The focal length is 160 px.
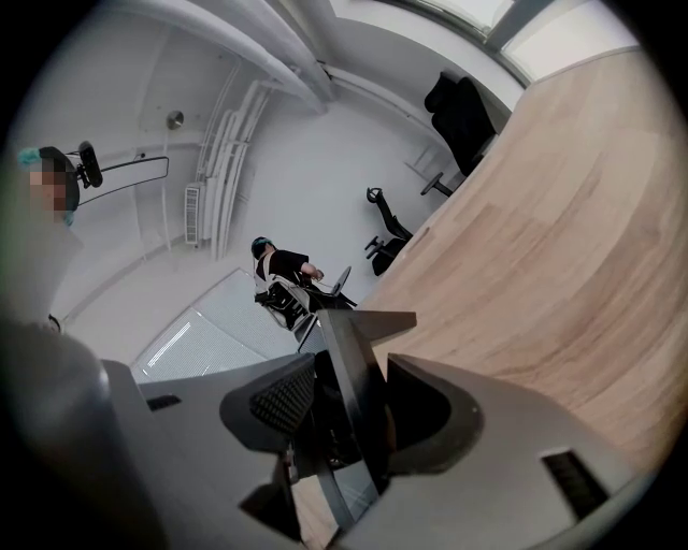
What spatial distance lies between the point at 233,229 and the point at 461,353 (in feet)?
11.027

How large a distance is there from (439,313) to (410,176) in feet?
6.558

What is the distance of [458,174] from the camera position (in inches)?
51.69

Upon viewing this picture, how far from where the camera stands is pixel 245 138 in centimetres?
151.0

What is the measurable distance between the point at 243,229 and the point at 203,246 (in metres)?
0.879

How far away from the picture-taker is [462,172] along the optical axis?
0.967m

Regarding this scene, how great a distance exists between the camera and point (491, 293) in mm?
160

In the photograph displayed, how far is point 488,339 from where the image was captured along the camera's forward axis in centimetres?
13.5

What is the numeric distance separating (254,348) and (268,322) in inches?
17.97

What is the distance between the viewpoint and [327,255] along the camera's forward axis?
238.2 centimetres

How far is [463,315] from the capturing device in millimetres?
187

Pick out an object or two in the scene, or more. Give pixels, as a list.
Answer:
- telephone [361,403]

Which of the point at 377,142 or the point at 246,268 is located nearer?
the point at 377,142

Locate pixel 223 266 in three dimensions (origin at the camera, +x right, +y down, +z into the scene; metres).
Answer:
(-2.143, -0.143, 2.438)

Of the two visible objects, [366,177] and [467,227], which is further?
[366,177]

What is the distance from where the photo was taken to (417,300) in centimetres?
31.4

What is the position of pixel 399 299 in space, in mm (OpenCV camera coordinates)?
(132, 60, 390)

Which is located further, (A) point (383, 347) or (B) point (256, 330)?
(B) point (256, 330)
